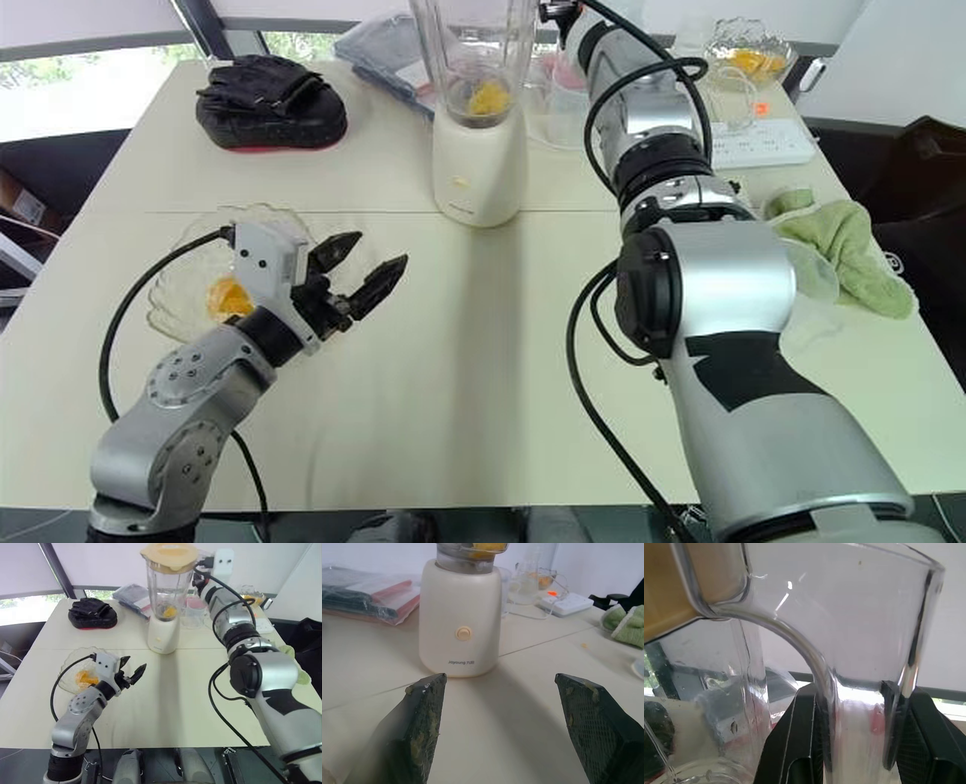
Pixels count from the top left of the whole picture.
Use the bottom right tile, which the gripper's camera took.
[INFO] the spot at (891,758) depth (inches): 3
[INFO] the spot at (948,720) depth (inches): 3
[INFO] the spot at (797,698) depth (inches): 3
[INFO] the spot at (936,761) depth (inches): 2
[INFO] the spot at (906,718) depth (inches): 3
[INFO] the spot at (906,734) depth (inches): 3
